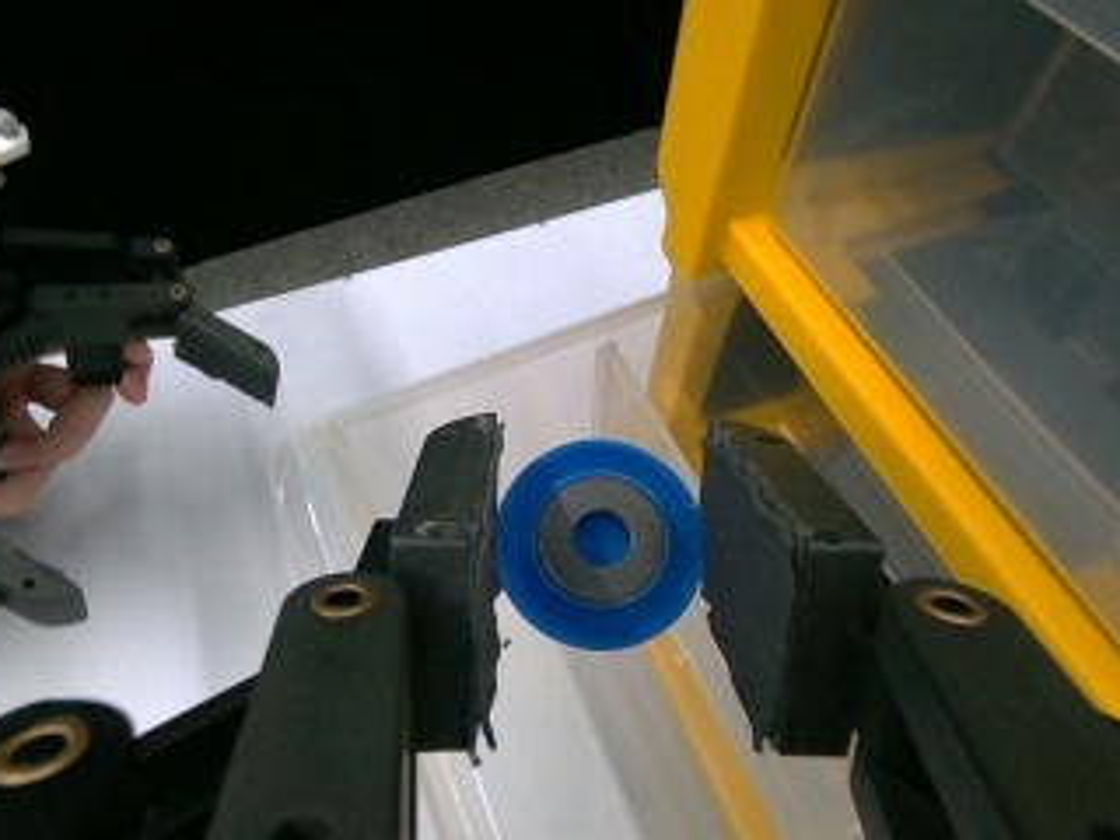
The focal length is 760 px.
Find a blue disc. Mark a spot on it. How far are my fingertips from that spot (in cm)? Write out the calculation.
Where the fingertips would meet: at (584, 464), depth ≈ 11.2 cm
Blue disc: at (600, 516), depth ≈ 8.7 cm
Forward = object depth − fingertip depth = 8.7 − 11.2 = -2.5 cm
Right of the fingertips ≈ 0.0 cm
Down from the fingertips ≈ 0.4 cm
Total distance = √(forward² + right² + down²) = √((-2.5)² + 0.0² + 0.4²) = 2.5 cm
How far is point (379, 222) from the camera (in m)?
1.052
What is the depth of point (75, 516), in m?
0.366
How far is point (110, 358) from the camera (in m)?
0.279
